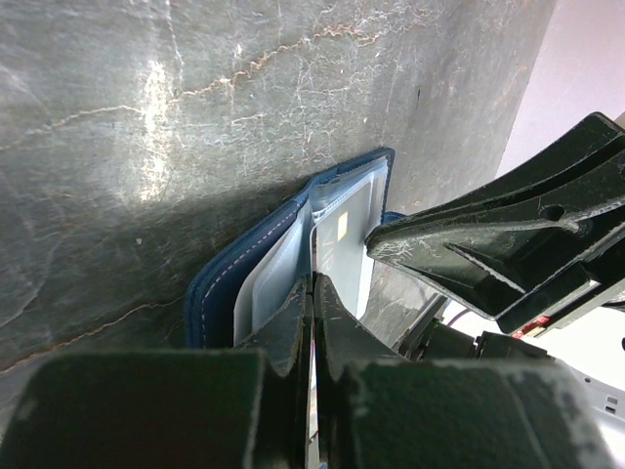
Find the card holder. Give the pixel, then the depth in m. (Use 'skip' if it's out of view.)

(249, 283), 0.11 meters

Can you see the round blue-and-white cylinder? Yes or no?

No

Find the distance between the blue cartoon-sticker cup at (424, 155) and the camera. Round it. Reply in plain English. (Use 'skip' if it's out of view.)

skip

